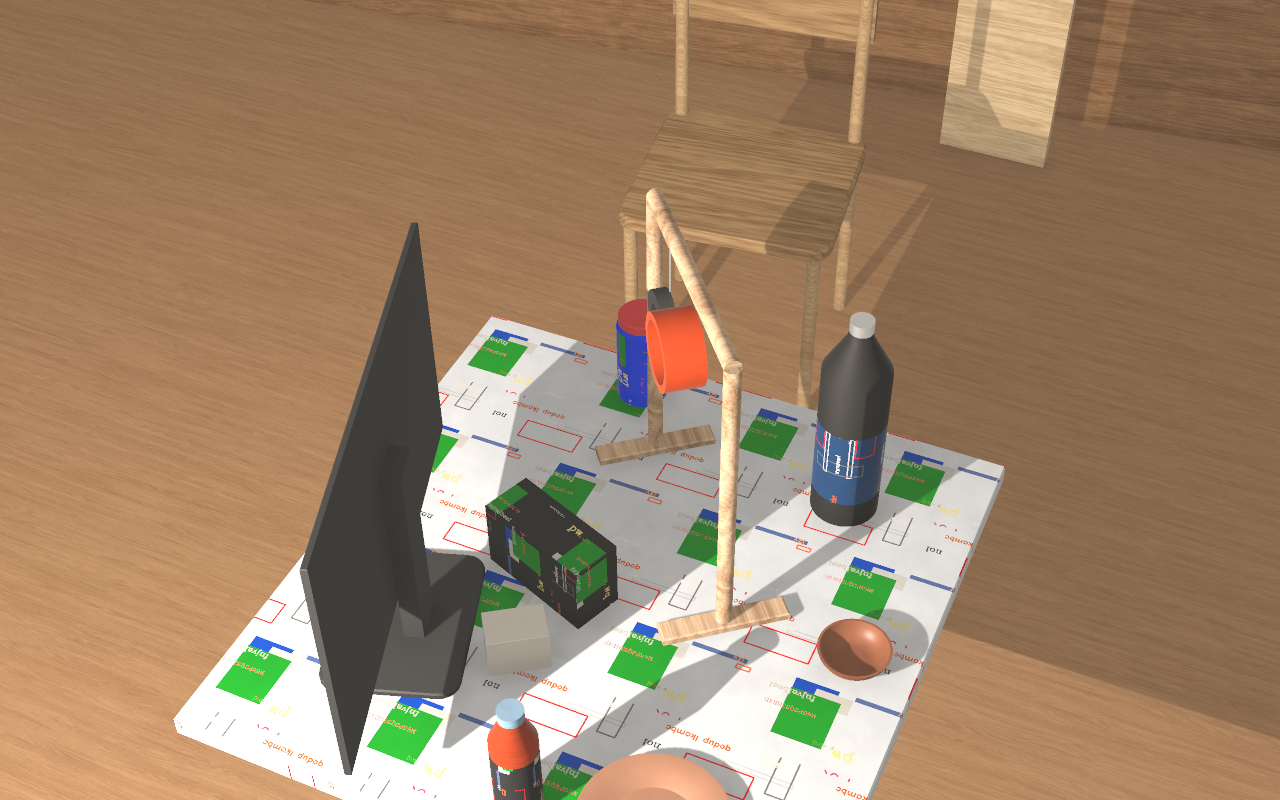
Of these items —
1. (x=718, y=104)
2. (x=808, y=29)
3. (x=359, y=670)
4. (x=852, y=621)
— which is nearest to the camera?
(x=359, y=670)

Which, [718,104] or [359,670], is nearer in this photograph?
[359,670]

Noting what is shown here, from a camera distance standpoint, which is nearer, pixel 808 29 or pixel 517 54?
pixel 808 29

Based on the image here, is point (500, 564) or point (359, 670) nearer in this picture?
point (359, 670)

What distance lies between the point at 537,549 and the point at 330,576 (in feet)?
1.29

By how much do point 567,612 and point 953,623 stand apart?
136.6cm

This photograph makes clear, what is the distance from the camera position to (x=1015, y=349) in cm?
380.6

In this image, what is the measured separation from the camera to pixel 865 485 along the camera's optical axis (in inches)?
84.32

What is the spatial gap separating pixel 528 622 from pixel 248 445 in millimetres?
1757

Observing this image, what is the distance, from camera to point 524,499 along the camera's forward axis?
6.862 ft

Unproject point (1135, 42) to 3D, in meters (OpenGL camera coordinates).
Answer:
(1.240, 0.895, -4.267)

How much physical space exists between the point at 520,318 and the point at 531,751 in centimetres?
217.7

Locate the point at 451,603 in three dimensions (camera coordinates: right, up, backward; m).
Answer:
(-0.231, -0.249, -2.088)

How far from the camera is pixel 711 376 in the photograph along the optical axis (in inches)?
147.64

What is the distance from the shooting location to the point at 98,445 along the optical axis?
361.0 centimetres

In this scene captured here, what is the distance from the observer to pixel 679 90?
363.6 cm

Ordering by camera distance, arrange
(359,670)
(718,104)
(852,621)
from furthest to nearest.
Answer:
1. (718,104)
2. (852,621)
3. (359,670)

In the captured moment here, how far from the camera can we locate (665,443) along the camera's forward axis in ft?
7.50

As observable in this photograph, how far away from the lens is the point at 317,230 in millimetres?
4146

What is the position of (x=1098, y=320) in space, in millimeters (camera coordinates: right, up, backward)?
(1042, 181, -3875)

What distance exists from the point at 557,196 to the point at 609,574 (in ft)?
7.55

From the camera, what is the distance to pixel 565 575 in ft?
6.62

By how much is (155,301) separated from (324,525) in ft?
8.09
